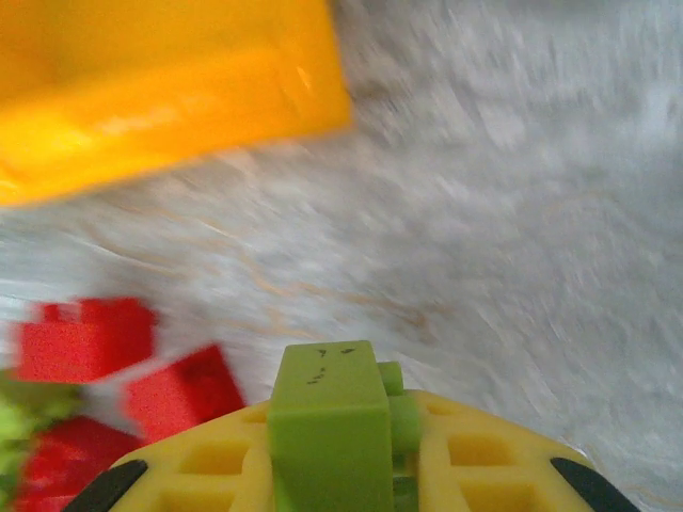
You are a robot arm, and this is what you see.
What's nearer the camera in this picture, the lime green brick at pixel 328,427 or the surface at 419,377?
[a] the lime green brick at pixel 328,427 [b] the surface at 419,377

a

Is the surface at 666,437 nearer than 3 in to the camera or not?
[a] Yes [b] No

b

How far is the surface at 587,113 from where the picture was taken?
[a] 2.9 in [b] 0.9 in [c] 5.2 in [d] 1.6 in

c

